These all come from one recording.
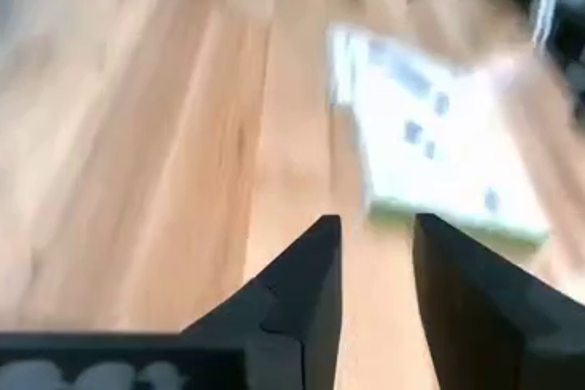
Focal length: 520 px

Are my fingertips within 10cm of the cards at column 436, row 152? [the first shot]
no
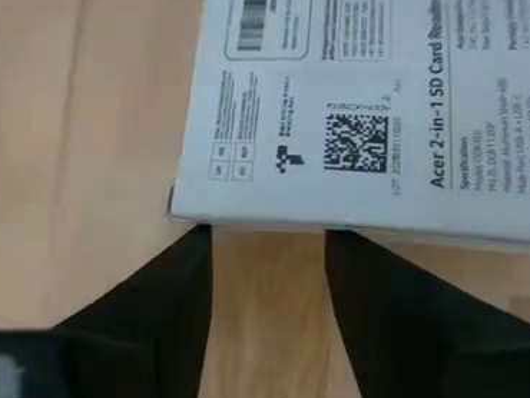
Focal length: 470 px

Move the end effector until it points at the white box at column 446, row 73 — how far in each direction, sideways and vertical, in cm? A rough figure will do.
4cm to the right, 4cm up
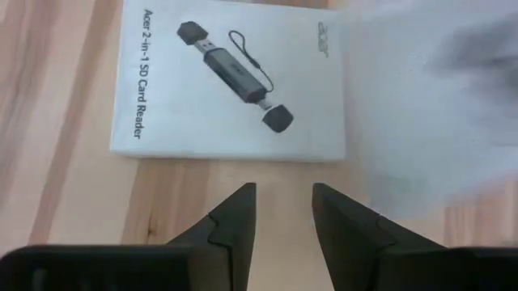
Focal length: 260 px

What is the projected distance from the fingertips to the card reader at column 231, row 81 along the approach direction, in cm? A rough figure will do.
4cm
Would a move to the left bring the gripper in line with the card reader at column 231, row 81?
yes
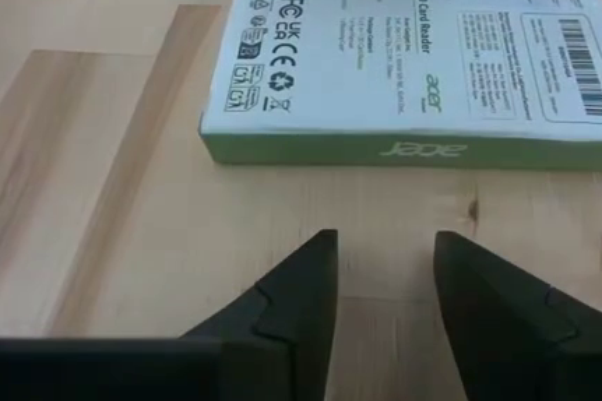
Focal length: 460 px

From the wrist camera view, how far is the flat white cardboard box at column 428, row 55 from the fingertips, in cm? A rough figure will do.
5cm
